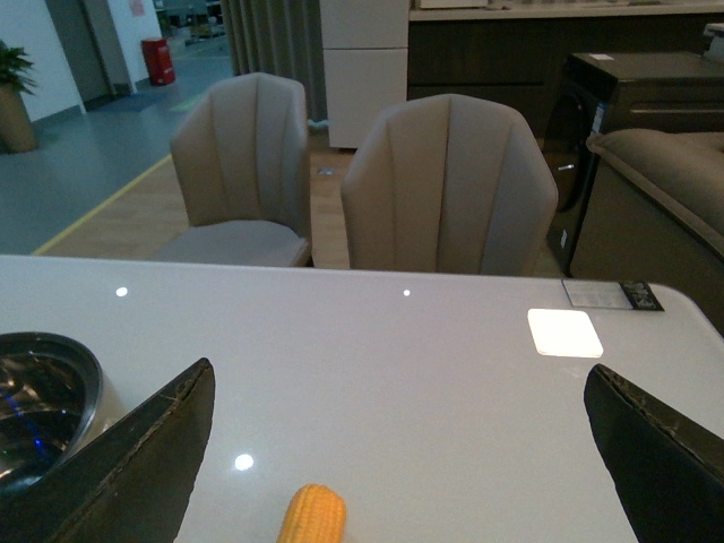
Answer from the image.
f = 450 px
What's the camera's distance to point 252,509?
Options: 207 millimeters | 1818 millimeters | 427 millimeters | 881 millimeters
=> 427 millimeters
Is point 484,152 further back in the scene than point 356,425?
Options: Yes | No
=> Yes
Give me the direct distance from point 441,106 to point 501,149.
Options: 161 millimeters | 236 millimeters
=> 161 millimeters
